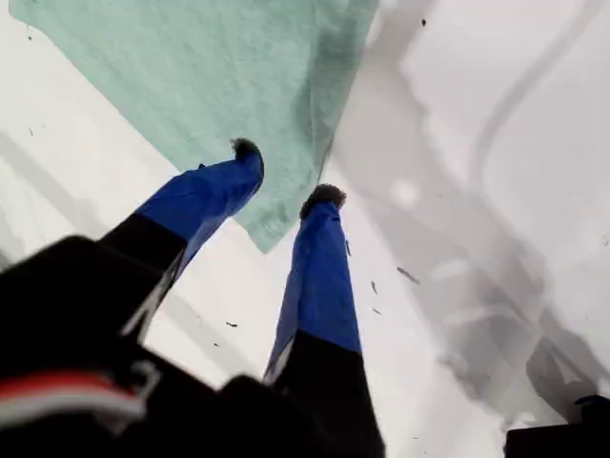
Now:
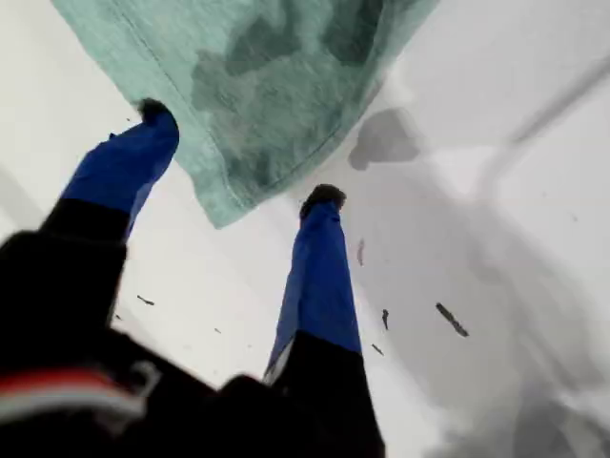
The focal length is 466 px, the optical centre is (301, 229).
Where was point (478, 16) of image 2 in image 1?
[390, 84]
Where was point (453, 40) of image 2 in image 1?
[382, 98]
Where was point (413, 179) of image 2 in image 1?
[382, 175]
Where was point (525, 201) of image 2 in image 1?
[441, 171]
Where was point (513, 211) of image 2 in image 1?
[437, 178]
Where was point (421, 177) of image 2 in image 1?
[386, 172]
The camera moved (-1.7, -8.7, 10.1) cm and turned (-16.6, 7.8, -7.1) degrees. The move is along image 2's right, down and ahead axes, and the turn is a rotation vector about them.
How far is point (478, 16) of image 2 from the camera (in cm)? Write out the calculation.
Same point in image 1: (390, 84)
Lens distortion: small
With the camera's turn undone = (390, 84) rotated by (16.6, -7.8, 7.1) degrees = (362, -68)
Parallax in x = 362 - 478 = -116 px
Pixels from centre = 362 - 301 = 61 px
Depth = (focal length * move right - pixels from centre * move ahead) / parallax = (466 * (-1.7) - 61 * 10.1) / (-116) = (-792.2 - 616.1) / (-116) = -1408.3 / (-116) = 12.1 cm
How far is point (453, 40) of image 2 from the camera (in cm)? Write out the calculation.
Same point in image 1: (382, 98)
Lens distortion: small
With the camera's turn undone = (382, 98) rotated by (16.6, -7.8, 7.1) degrees = (350, -52)
Parallax in x = 350 - 453 = -103 px
Pixels from centre = 350 - 301 = 49 px
Depth = (focal length * move right - pixels from centre * move ahead) / parallax = (466 * (-1.7) - 49 * 10.1) / (-103) = (-792.2 - 494.9) / (-103) = -1287.1 / (-103) = 12.5 cm
